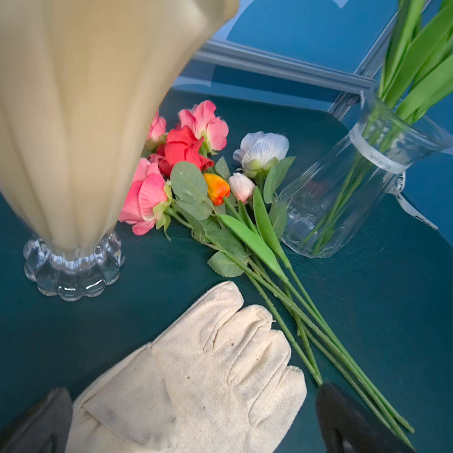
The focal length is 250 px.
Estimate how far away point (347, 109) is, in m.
0.665
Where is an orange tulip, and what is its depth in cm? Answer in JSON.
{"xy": [218, 187], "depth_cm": 31.5}
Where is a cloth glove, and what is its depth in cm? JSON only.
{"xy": [208, 390], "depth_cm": 22.2}
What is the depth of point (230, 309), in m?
0.267
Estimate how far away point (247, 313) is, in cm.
27.1
